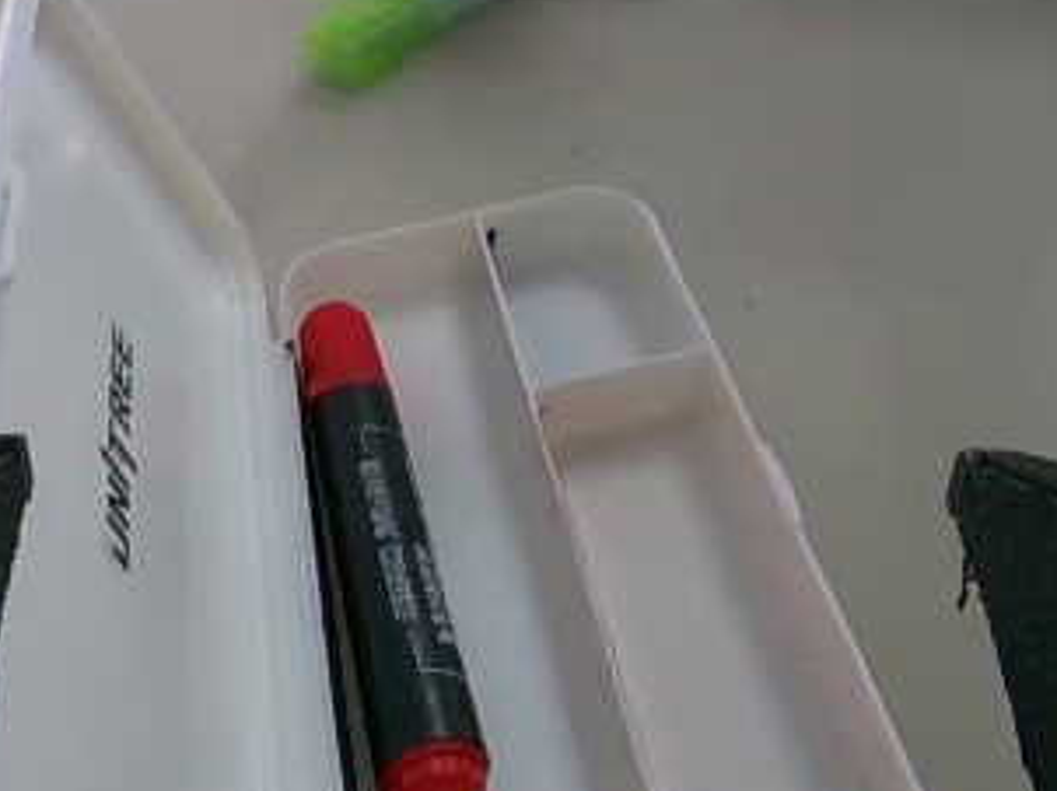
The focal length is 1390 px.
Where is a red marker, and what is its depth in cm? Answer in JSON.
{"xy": [414, 694], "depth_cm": 20.5}
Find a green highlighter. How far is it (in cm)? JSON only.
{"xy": [390, 12], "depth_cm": 37.0}
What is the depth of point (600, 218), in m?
0.298
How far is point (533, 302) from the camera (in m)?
0.292
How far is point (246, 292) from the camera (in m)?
0.268
